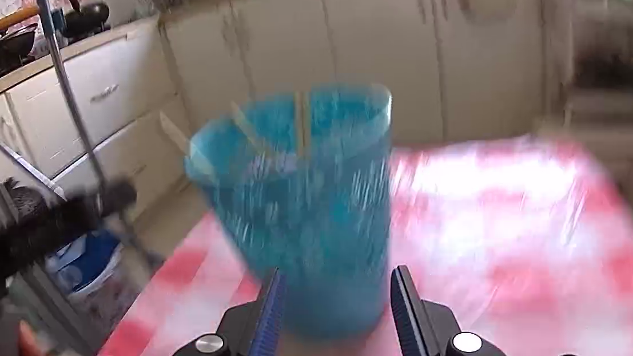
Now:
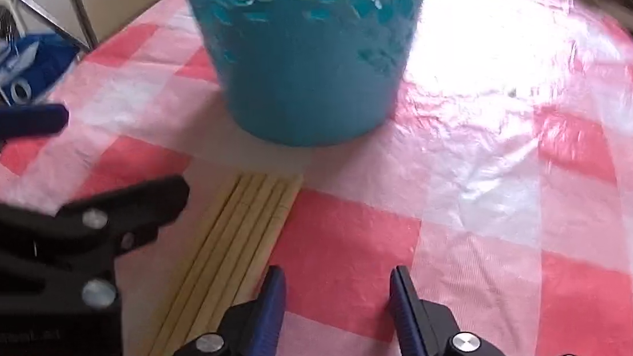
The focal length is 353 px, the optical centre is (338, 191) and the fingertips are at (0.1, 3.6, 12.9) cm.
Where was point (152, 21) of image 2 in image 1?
[201, 246]
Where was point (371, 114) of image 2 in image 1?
[373, 302]
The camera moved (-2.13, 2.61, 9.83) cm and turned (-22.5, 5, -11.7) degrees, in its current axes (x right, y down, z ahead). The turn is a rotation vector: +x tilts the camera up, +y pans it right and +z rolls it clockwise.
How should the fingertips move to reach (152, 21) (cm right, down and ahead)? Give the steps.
Same point in image 1: (201, 246)
Lens distortion: too large to triangulate
Depth ≈ 23.9 cm
Right of the camera ≈ -15.6 cm
Down from the camera ≈ -14.2 cm
From the fingertips = (right, down, depth) - fingertips = (-15.6, -14.2, 23.9) - (0.1, 3.6, 12.9) = (-15.7, -17.8, 11.0) cm
Between the fingers? no
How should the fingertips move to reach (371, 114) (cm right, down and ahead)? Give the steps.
Same point in image 1: (373, 302)
Lens distortion: too large to triangulate
Depth ≈ 16.0 cm
Right of the camera = (x - centre x) * depth / focal length = (371 - 338) * 16.0 / 353 = 1.5 cm
Down from the camera = (y - centre y) * depth / focal length = (114 - 191) * 16.0 / 353 = -3.5 cm
From the fingertips = (right, down, depth) - fingertips = (1.5, -3.5, 16.0) - (0.1, 3.6, 12.9) = (1.4, -7.1, 3.1) cm
Between the fingers? no
